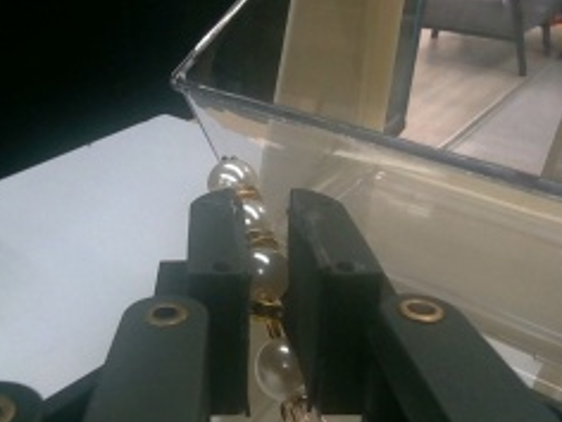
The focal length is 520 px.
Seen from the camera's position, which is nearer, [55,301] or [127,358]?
[127,358]

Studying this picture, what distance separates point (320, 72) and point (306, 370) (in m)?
0.163

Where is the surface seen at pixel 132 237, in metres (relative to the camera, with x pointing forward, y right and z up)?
(0.437, -0.129, -0.023)

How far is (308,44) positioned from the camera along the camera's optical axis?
0.691ft

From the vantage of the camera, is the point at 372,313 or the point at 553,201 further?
the point at 553,201

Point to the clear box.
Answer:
(486, 239)

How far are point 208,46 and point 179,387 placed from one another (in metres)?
0.120

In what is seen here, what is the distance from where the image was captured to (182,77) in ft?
0.483

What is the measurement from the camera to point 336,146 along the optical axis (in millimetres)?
127

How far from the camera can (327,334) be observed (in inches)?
3.19

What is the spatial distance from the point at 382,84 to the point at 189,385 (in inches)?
9.04

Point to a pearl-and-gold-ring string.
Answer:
(263,265)

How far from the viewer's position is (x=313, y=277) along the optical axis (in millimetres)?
83

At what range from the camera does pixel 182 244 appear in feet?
1.413

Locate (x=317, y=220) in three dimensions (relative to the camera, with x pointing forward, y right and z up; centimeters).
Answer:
(9.6, 0.6, -0.2)

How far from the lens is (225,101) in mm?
138

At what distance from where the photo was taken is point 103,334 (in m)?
0.337

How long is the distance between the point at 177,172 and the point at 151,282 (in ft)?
0.598

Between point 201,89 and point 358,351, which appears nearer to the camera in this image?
point 358,351
